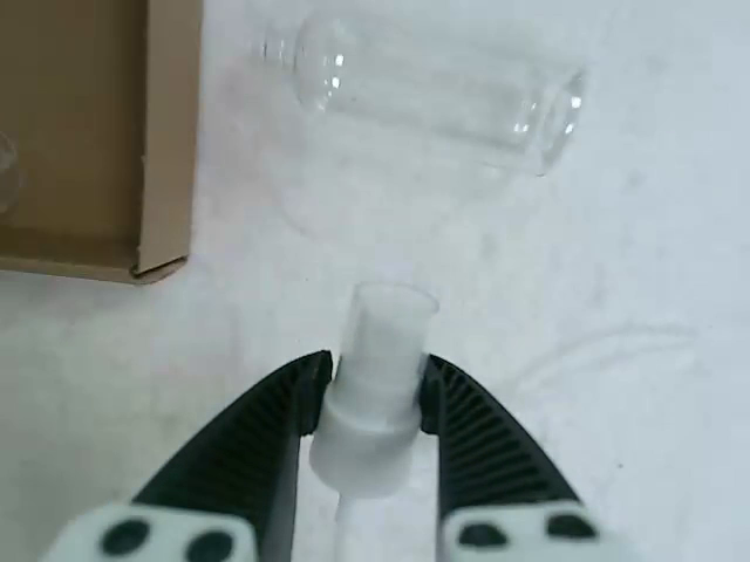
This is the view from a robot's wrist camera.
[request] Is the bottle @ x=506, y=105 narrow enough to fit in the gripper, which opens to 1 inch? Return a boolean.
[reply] false
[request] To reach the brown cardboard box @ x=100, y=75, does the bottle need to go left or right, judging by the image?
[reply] left
